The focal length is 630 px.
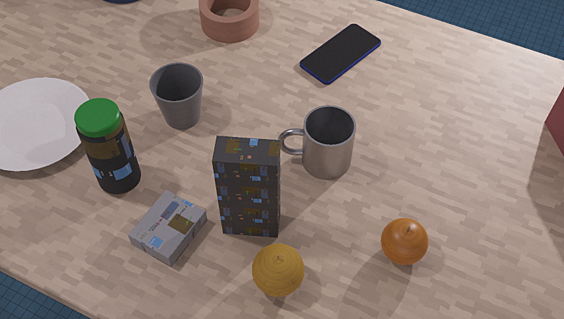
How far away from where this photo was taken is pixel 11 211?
90.3 cm

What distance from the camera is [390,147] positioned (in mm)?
970

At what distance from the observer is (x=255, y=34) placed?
3.651ft

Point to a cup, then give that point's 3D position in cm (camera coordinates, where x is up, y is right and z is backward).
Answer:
(175,89), at (11.0, -16.7, -99.5)

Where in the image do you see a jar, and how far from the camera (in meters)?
[108, 145], 0.820 meters

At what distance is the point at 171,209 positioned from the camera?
87.3 centimetres

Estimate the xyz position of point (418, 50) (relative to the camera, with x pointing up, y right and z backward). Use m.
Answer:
(0.187, 0.235, -1.090)

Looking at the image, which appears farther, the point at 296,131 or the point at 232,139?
the point at 296,131

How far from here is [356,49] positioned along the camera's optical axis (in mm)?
1080

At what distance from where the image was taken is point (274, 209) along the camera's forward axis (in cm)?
81.6

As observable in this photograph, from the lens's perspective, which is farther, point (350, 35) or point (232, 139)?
point (350, 35)

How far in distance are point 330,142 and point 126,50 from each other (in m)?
0.398

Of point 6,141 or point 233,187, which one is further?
point 6,141

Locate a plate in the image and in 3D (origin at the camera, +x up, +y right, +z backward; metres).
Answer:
[38,122], at (0.058, -0.382, -0.991)

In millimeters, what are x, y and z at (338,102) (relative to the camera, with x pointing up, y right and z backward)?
(92, 91, -1022)

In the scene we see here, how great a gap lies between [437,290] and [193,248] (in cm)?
33.2

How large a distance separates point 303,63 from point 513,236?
0.431m

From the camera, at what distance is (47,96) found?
1.017m

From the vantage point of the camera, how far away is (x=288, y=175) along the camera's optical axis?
940 millimetres

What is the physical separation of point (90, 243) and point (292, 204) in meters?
0.287
